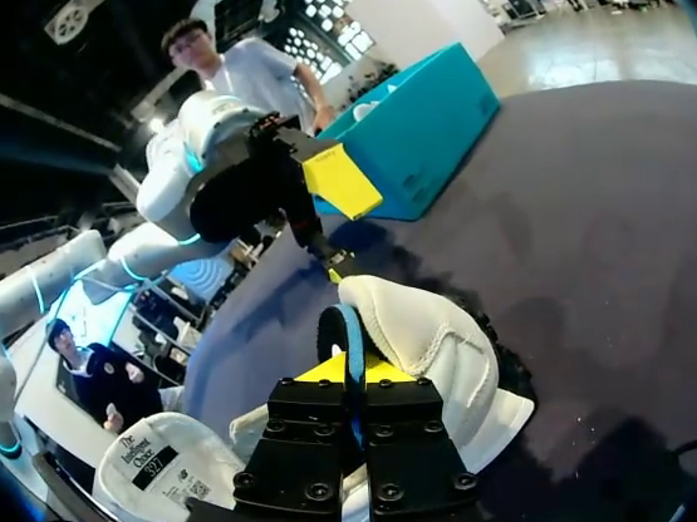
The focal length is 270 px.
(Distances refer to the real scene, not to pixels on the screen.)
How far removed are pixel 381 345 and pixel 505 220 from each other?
0.191m

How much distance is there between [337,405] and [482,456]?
0.084m

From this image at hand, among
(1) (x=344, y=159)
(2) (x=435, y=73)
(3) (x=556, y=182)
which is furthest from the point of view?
(2) (x=435, y=73)

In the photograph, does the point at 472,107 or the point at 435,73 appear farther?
the point at 472,107

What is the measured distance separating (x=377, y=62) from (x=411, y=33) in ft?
5.208

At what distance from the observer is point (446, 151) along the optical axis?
0.314 meters

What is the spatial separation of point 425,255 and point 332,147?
0.562 ft

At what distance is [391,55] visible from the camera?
15.296 ft

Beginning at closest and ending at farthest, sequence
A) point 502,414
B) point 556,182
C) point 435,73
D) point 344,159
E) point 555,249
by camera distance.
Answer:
1. point 502,414
2. point 344,159
3. point 555,249
4. point 556,182
5. point 435,73

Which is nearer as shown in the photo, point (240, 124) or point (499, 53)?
point (240, 124)

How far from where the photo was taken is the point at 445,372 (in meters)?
0.090

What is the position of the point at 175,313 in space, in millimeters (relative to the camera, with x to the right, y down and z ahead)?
(-2926, 885, 3712)

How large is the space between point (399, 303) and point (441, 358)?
0.028m

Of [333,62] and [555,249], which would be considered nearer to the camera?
[555,249]

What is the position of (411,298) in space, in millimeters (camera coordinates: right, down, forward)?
(26, 15, 105)

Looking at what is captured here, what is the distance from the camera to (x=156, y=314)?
10.894 ft

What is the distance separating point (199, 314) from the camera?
398.8 centimetres

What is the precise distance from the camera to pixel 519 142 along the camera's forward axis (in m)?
0.261

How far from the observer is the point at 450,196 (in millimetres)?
300

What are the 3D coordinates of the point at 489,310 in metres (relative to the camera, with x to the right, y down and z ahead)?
(0.105, 0.038, 0.176)

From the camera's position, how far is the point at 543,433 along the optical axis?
0.304 feet

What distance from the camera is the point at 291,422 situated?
71mm

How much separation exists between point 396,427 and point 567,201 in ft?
0.740
